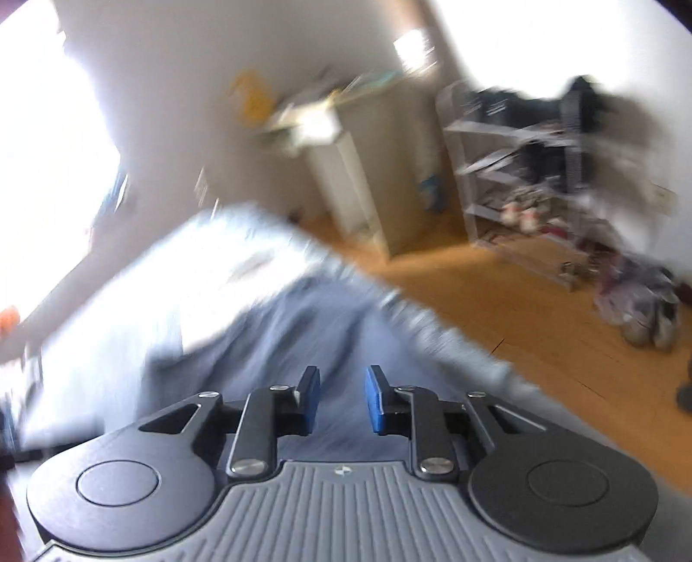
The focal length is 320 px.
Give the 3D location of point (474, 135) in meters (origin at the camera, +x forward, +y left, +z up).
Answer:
(0.939, -0.444, 0.558)

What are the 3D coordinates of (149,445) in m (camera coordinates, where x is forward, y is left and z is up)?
(0.058, 0.044, -0.032)

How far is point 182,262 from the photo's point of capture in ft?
2.177

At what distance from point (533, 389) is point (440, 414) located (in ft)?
0.742

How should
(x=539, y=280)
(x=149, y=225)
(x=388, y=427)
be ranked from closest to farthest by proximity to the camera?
(x=388, y=427)
(x=539, y=280)
(x=149, y=225)

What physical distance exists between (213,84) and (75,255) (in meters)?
1.118

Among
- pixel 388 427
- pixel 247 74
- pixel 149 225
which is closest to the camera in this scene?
pixel 388 427

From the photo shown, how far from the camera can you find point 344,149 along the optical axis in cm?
106.0

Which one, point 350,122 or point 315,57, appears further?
point 315,57

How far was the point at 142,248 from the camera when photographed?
1.412m

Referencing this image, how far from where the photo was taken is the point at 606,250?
0.812 m

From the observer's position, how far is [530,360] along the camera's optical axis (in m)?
0.752

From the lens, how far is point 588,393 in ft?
2.029

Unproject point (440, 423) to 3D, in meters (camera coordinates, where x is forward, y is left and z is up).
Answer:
(0.071, -0.023, -0.029)

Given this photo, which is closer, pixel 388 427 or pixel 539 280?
pixel 388 427

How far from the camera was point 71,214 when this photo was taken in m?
1.210

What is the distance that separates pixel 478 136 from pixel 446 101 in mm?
163

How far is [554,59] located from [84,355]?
4.623 feet

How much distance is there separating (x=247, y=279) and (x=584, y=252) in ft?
3.254

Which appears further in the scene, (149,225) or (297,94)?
(149,225)

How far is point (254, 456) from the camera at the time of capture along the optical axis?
60 mm

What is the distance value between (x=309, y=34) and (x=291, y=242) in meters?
1.452

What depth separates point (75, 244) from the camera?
1231 millimetres
